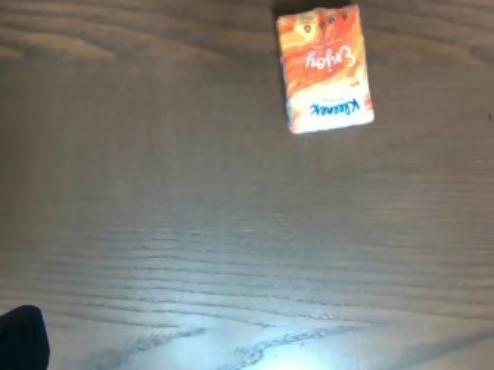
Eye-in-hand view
To center on the orange packet, the arm must translate right.
Along the tool axis, the orange packet sits beyond the tool tip by 9.1 in.
